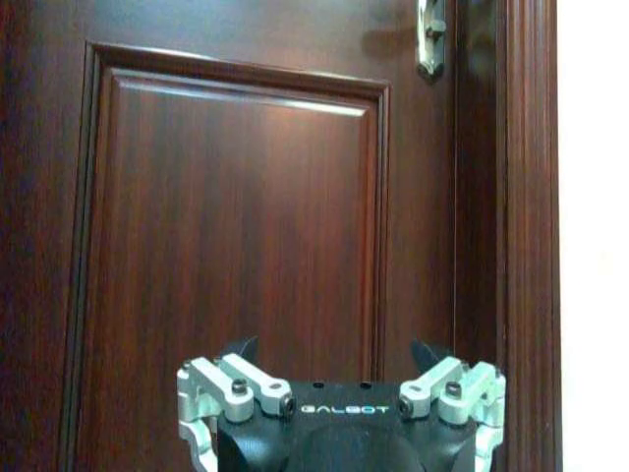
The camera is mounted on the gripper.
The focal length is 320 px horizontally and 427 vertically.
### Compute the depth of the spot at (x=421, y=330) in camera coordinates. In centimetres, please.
51.4 cm

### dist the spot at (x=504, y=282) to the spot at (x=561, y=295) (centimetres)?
9.3 cm

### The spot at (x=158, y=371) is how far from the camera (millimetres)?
455 mm

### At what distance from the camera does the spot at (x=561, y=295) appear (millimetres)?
441 mm

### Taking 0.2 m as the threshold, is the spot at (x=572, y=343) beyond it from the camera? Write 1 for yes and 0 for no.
1

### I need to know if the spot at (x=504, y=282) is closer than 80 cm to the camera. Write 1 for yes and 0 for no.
1

